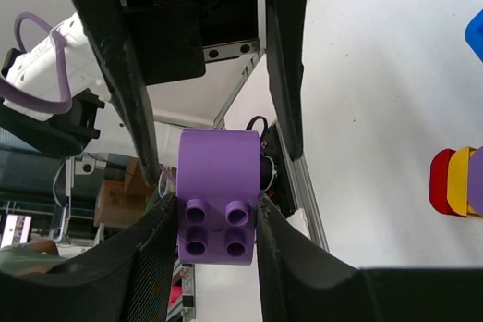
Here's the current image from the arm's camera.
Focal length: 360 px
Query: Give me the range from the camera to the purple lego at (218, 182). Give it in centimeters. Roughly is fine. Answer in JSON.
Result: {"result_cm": 14}
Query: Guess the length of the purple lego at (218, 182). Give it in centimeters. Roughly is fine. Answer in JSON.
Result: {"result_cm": 6}
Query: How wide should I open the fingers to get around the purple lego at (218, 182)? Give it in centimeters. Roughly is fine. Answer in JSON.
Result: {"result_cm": 3}
